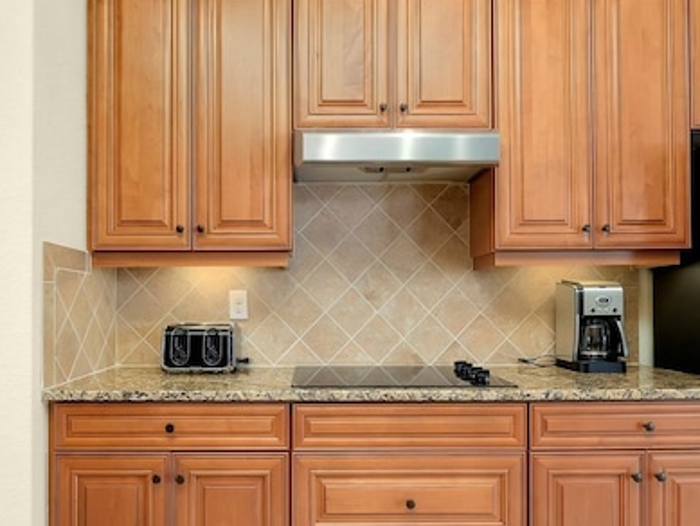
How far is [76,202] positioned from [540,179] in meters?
1.69

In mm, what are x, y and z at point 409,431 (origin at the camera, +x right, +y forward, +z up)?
(188, 1837, -541)

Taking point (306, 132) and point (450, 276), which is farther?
point (450, 276)

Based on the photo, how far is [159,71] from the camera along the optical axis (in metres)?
2.16

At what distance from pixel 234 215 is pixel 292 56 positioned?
620 millimetres

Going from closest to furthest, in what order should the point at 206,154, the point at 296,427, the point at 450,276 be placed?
1. the point at 296,427
2. the point at 206,154
3. the point at 450,276

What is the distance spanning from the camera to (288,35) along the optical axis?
2200 mm

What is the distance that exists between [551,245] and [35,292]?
1780mm

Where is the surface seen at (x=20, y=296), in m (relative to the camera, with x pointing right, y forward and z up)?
(-0.98, 1.66, -0.10)

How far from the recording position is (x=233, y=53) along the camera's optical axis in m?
2.18

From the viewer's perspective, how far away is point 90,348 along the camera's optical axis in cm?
214

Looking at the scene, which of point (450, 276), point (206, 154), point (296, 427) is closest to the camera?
point (296, 427)

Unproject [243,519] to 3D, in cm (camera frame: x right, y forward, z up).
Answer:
(-34, 178, -82)

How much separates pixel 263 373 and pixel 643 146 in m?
1.68

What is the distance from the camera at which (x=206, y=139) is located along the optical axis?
216cm

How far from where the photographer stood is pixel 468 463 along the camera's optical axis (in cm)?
184

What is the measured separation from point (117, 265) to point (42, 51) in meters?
0.75

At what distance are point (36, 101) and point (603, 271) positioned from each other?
7.47 ft

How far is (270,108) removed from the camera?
85.7 inches

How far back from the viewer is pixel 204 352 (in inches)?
88.8

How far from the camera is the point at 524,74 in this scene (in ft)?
7.37

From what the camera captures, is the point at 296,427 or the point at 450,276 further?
the point at 450,276
